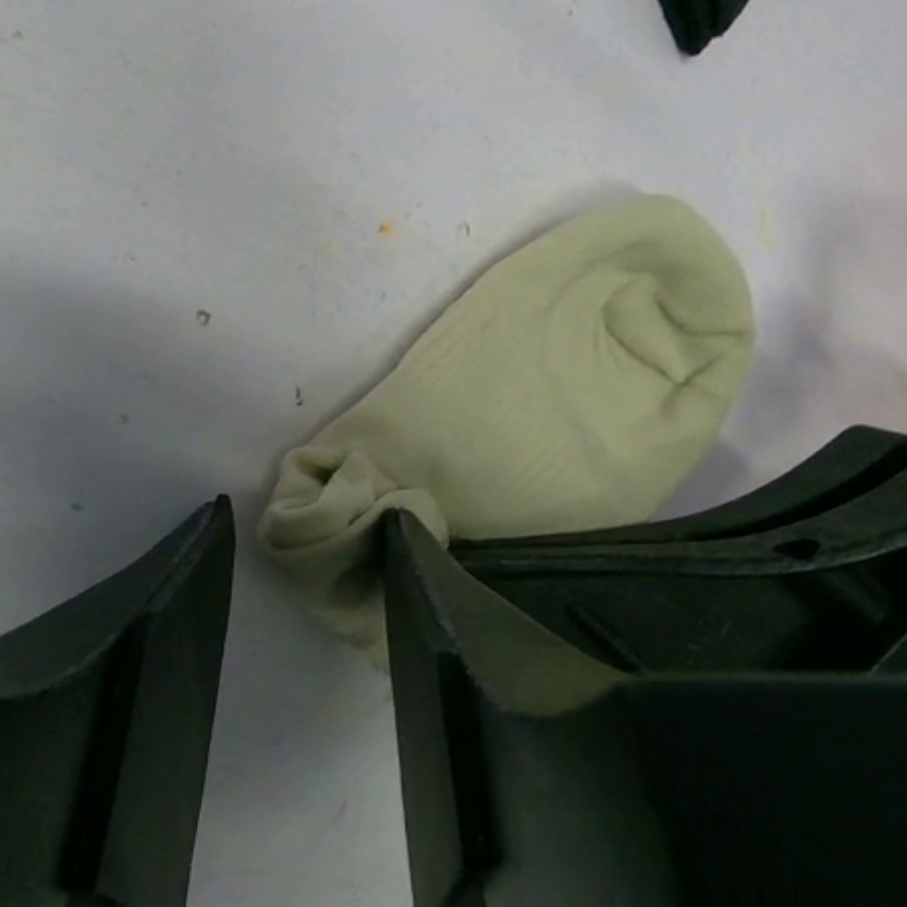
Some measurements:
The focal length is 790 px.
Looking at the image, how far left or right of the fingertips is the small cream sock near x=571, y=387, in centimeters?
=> For the small cream sock near x=571, y=387: 6.0 centimeters to the right.
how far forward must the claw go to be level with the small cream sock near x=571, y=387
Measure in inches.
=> 1.8 inches in the pointing direction.
